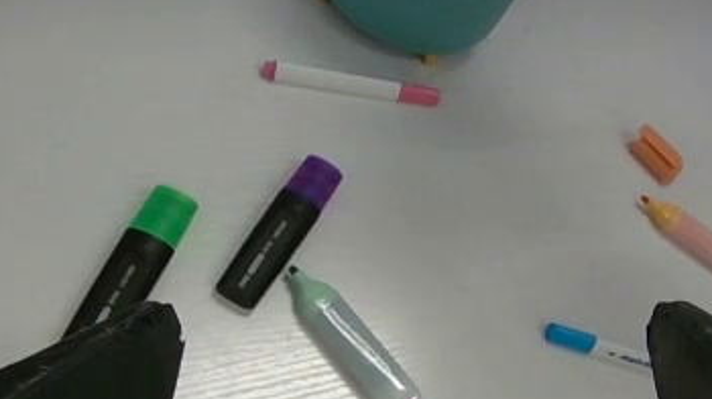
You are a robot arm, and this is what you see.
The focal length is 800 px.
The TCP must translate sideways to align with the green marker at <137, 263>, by 14.7 cm to the left.
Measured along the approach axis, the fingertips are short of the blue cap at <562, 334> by 17.6 cm.
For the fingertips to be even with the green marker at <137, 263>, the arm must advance 15.6 cm.
